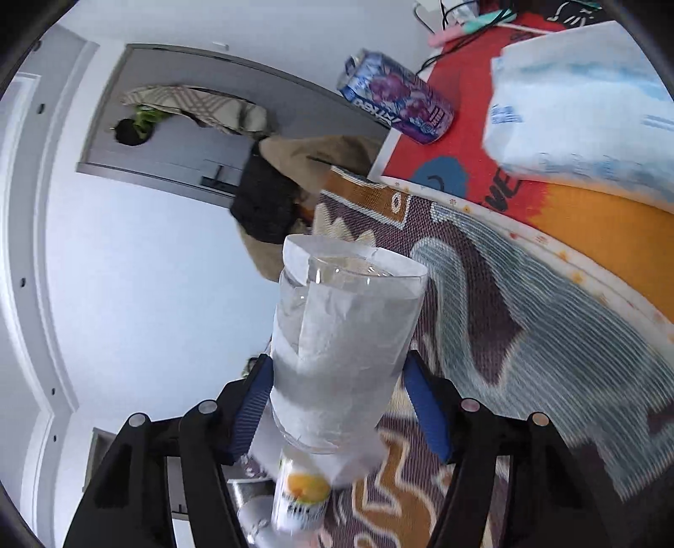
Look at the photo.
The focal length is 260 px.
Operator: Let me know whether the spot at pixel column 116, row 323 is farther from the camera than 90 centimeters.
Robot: Yes
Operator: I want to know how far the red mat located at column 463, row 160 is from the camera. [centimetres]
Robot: 18.9
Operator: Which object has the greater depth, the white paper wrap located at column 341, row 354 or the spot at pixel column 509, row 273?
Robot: spot at pixel column 509, row 273
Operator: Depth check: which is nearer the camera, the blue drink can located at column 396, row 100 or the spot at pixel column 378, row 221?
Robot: blue drink can located at column 396, row 100
